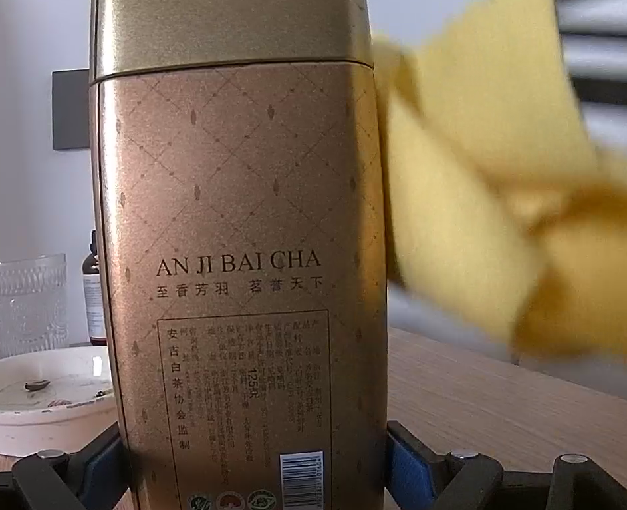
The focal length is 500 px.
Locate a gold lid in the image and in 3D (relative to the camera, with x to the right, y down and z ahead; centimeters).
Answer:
[231, 19], at (-1.7, -5.3, 10.2)

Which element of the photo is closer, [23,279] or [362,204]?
[362,204]

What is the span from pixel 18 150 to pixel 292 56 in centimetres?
78.1

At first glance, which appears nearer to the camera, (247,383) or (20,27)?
(247,383)

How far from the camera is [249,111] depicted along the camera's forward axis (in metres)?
0.103

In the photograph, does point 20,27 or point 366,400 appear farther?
point 20,27

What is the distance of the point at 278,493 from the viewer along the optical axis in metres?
0.107

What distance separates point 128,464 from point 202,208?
66 millimetres

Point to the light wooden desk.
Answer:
(528, 397)

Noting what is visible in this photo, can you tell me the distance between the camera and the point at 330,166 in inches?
4.16

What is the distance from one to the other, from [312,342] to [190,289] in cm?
2.9

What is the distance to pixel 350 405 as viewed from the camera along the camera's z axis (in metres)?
0.108

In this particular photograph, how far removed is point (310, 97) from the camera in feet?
0.343

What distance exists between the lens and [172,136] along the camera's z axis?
0.102 m

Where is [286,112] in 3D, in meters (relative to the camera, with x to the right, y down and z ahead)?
(-0.005, -0.031, 0.104)

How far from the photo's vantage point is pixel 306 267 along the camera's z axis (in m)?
0.106

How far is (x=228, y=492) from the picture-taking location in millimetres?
106

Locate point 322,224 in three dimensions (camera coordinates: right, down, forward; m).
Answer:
(0.002, -0.006, 0.106)

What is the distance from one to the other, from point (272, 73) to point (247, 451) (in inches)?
3.33
